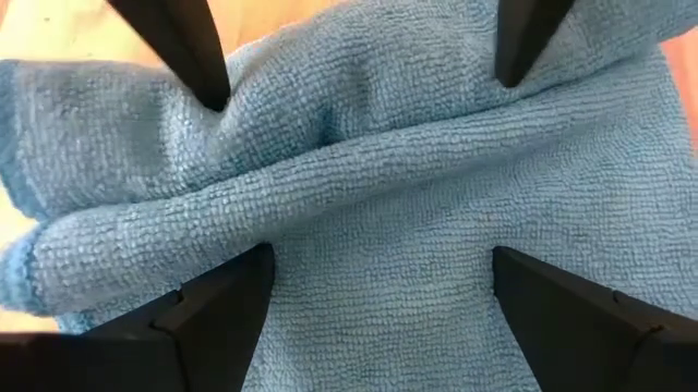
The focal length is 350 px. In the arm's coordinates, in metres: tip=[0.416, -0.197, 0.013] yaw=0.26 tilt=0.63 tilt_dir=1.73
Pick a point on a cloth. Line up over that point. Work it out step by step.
Cloth: pixel (374, 161)
Where the gripper would land: (384, 260)
Offset right in the image ~ -0.005 m
Offset up in the image ~ 0.023 m
Image right, in the arm's axes = (cos(yaw), sin(yaw)) = (cos(0.26), sin(0.26)) = (0.966, 0.257)
Image up, in the arm's axes = (-sin(yaw), cos(yaw)) = (-0.257, 0.966)
Move = offset right * image right + offset up * image up = -0.005 * (0.966, 0.257) + 0.023 * (-0.257, 0.966) = (-0.011, 0.021) m
Goal = tip + move = (0.416, -0.197) + (-0.011, 0.021) = (0.405, -0.176) m
Length of the move = sqrt((-0.011)**2 + 0.021**2) = 0.024 m
Lined up before the move (within 0.02 m)? 0.024 >= 0.02, so no
